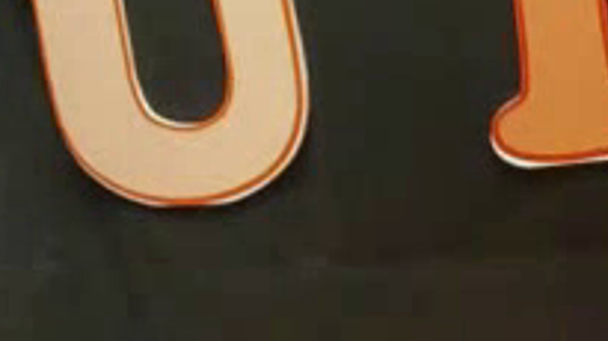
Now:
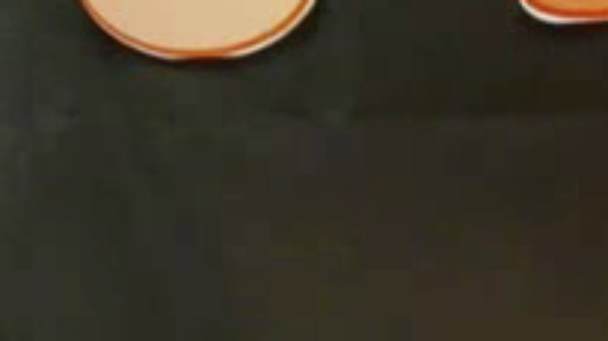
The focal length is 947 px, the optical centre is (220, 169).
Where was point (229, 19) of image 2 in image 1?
[213, 167]
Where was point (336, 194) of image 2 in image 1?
[319, 330]
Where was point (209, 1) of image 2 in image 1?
[193, 150]
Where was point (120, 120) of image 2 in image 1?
[106, 263]
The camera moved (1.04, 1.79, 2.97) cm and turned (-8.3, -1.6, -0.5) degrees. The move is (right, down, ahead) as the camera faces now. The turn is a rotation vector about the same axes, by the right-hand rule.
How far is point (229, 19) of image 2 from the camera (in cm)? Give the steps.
Same point in image 1: (213, 167)
Lens distortion: too large to triangulate
Depth by eye: about 78.9 cm
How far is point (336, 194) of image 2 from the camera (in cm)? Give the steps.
Same point in image 1: (319, 330)
Lens distortion: too large to triangulate
Depth by eye: about 79.1 cm
